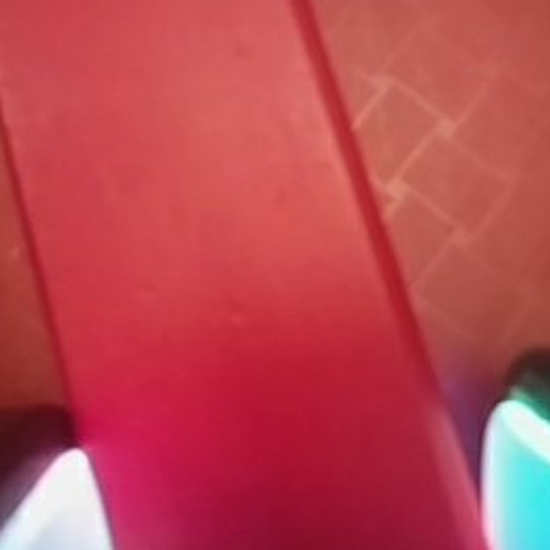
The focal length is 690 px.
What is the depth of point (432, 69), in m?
0.071
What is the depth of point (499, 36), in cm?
7.1
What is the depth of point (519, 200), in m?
0.068
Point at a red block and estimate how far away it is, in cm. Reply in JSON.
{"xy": [227, 287], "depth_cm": 5.4}
